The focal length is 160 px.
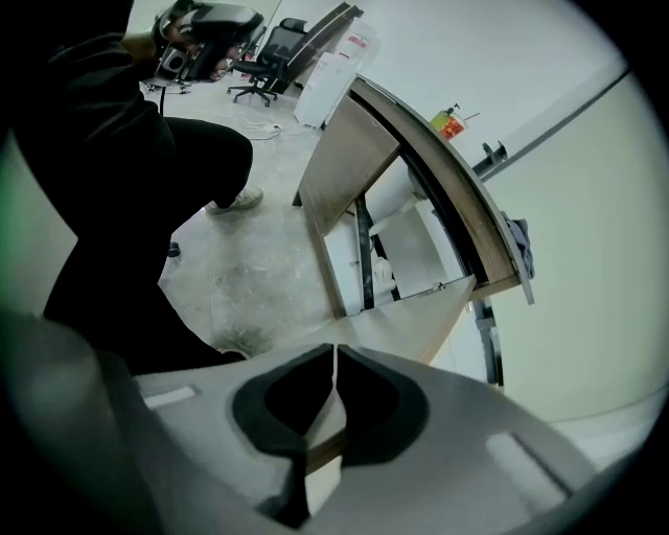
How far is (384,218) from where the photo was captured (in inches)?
25.89

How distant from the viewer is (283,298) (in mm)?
701

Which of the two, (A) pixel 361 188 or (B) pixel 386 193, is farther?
(B) pixel 386 193

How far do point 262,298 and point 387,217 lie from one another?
25.70 inches

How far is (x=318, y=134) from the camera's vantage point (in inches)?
57.52

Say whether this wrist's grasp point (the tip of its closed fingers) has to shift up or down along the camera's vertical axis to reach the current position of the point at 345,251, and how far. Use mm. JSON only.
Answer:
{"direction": "up", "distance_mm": 124}

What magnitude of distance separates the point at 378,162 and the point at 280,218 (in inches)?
25.10

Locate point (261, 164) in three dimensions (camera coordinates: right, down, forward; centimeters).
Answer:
(-52.2, -72.1, 92.4)

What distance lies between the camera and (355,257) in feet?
2.351

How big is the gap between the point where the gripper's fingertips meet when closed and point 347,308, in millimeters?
502

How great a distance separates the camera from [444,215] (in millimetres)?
275

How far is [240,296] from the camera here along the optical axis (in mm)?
609

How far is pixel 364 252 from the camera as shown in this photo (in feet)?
1.985

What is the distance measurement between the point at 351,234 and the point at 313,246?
0.805 ft

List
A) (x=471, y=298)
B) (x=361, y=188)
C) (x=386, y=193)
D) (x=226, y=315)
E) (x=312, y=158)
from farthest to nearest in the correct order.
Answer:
(x=386, y=193)
(x=312, y=158)
(x=226, y=315)
(x=361, y=188)
(x=471, y=298)

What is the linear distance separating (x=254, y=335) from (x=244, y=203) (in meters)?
0.650

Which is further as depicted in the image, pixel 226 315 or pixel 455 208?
pixel 226 315

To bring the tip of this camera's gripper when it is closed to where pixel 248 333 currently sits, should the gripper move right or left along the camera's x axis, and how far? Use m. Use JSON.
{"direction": "left", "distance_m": 0.357}

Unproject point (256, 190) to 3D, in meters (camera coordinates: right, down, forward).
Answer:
(-0.431, -0.414, 0.745)

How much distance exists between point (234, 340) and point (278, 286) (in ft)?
0.986

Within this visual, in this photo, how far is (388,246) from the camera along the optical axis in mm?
965

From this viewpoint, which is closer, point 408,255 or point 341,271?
point 341,271

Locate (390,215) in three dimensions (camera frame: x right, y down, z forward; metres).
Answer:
(0.231, -0.219, 0.631)

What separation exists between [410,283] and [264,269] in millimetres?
808

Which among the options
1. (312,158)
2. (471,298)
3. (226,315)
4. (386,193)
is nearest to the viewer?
(471,298)

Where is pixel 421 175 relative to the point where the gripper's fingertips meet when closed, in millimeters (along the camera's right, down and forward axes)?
(198, -259, 188)

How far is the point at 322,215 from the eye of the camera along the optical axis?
0.649m
